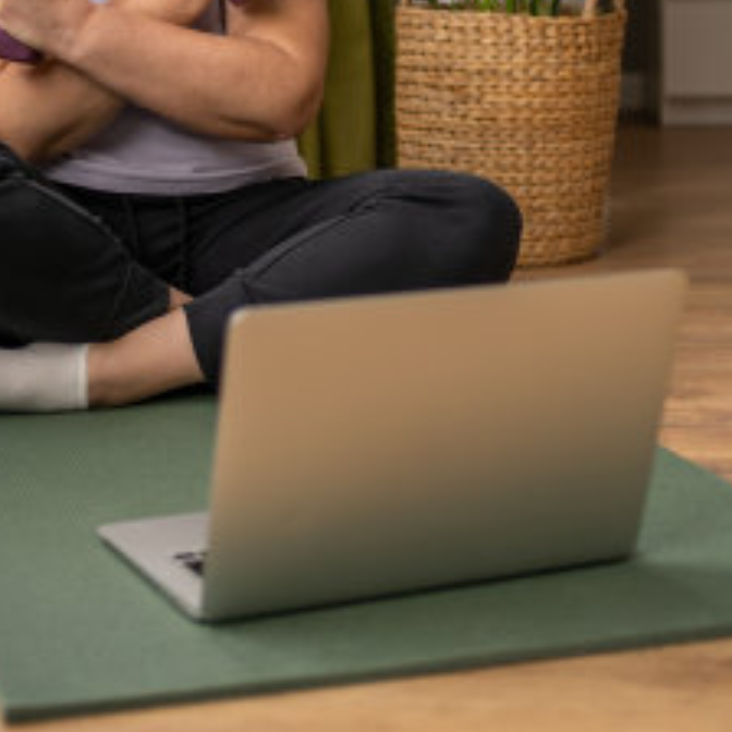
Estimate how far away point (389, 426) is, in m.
1.28
